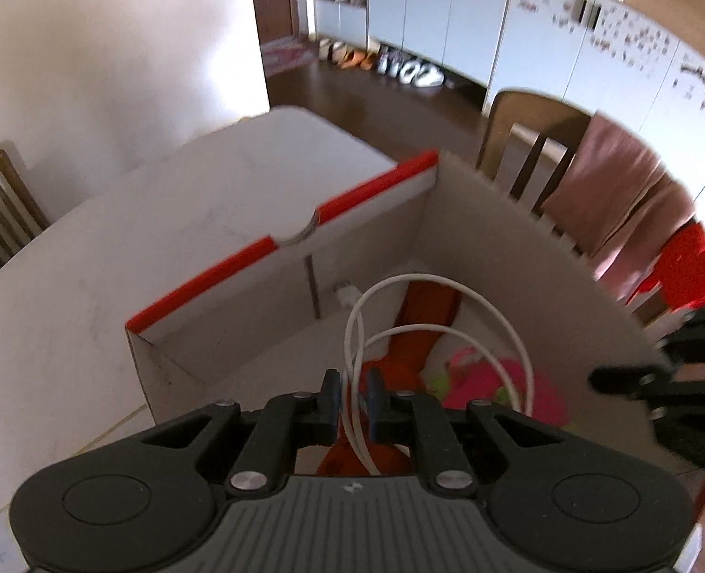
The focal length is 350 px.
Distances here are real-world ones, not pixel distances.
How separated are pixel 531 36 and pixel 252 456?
185.6cm

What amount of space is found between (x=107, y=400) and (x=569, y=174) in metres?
0.644

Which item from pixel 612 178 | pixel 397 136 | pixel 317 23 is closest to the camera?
pixel 612 178

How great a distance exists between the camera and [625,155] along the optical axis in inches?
14.45

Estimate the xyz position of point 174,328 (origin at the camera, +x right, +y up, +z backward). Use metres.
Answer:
(-0.092, -0.021, -0.163)

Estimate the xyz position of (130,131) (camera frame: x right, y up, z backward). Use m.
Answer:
(-0.678, 0.478, -0.832)

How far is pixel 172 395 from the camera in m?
0.157

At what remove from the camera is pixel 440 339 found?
0.245 m

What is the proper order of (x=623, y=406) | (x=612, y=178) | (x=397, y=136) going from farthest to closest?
(x=397, y=136) → (x=612, y=178) → (x=623, y=406)

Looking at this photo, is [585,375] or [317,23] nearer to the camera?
[585,375]

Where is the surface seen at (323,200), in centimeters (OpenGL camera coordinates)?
(-2.8, 8.2, -32.7)

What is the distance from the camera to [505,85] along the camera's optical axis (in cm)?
148.3

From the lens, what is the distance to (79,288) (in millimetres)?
273

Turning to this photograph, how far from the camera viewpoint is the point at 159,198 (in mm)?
333

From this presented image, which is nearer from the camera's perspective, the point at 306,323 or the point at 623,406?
the point at 623,406

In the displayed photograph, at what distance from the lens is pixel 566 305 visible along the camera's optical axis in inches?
6.94

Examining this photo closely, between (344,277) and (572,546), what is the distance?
0.692 feet

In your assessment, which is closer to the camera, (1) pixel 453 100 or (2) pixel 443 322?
(2) pixel 443 322

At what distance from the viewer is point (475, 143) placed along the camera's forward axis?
1.572 meters

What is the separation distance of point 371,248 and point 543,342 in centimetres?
13.3

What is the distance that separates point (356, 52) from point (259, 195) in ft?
7.468

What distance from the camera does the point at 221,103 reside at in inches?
39.30

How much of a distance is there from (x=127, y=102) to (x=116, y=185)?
0.684m
